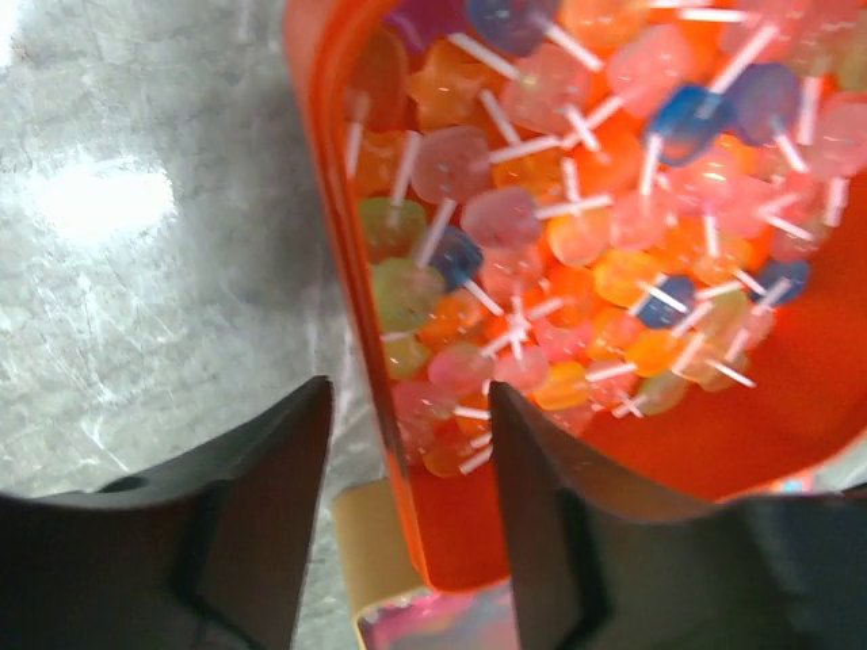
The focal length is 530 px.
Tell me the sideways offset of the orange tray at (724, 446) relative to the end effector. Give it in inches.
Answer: right: 5.1 in
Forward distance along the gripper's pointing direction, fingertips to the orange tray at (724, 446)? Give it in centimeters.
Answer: about 2.3 cm
